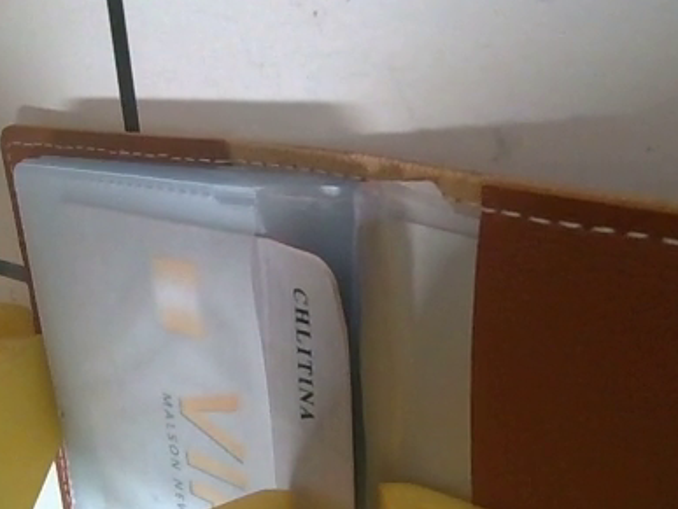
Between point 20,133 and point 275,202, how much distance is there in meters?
0.07

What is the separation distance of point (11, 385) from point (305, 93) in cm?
7.3

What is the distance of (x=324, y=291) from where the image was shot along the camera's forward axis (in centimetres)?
8.2

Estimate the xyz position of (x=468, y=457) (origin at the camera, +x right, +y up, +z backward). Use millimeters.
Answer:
(16, -25, -84)

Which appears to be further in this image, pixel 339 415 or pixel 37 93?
pixel 37 93

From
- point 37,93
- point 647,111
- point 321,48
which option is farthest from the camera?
point 37,93

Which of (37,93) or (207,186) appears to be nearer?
(207,186)

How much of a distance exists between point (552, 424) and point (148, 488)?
72 millimetres

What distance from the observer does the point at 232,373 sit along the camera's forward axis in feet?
0.31

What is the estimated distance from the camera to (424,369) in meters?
0.09

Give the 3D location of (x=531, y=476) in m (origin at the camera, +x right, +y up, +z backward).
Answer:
(0.022, -0.025, -0.078)

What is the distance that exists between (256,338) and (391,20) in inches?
1.69

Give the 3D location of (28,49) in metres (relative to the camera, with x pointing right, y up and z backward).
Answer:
(-0.057, 0.037, -0.125)

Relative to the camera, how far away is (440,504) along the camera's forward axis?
0.08m

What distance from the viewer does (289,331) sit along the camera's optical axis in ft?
0.28

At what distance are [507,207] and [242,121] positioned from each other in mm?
42

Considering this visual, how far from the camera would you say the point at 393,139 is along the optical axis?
3.32 inches

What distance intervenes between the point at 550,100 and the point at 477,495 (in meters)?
0.05

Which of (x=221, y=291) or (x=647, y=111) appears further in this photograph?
(x=221, y=291)

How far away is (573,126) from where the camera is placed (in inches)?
2.81

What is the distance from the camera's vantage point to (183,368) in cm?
10.1

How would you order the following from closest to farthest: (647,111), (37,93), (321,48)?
(647,111), (321,48), (37,93)

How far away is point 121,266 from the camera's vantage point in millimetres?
104
